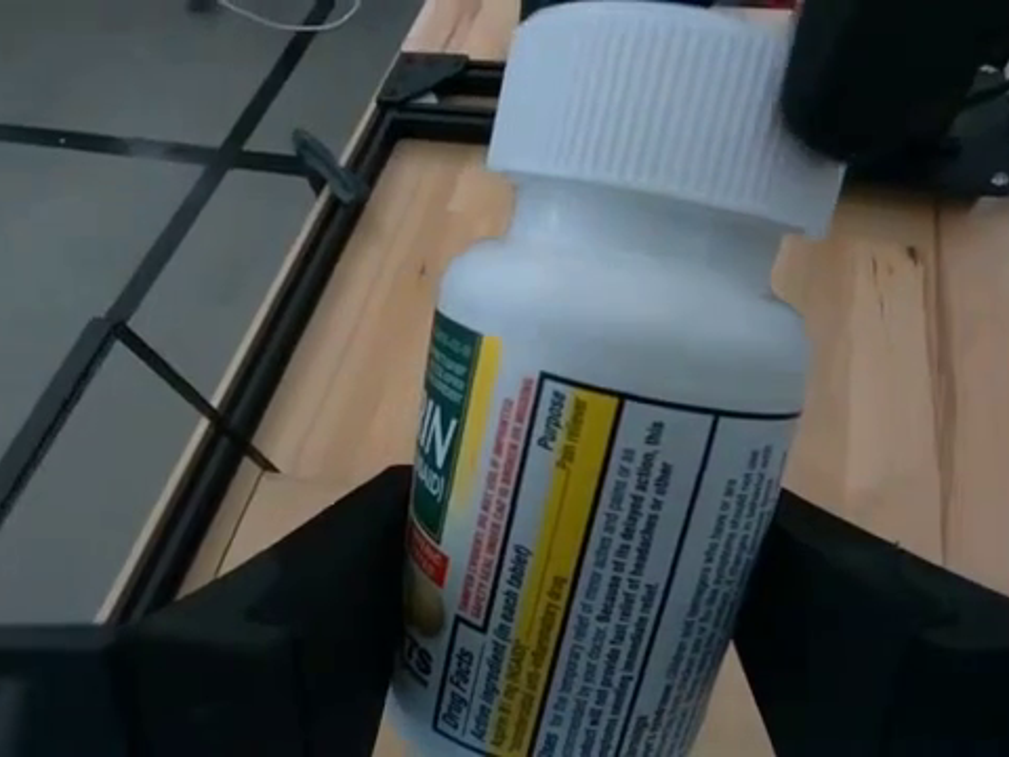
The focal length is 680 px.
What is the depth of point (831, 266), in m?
0.429
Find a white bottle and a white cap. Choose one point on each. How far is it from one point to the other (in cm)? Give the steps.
White bottle: pixel (616, 381), depth ~ 7.1 cm
White cap: pixel (644, 80), depth ~ 6.8 cm
Gap in the image plane ~ 3.0 cm
Depth gap = 7.1 - 6.8 = 0.3 cm
Straight-line distance = sqrt(gap in the image plane**2 + depth gap**2) = sqrt(3.0**2 + 0.3**2) = 3.0 cm
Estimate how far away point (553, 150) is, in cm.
7.2
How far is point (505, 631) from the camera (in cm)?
7.9
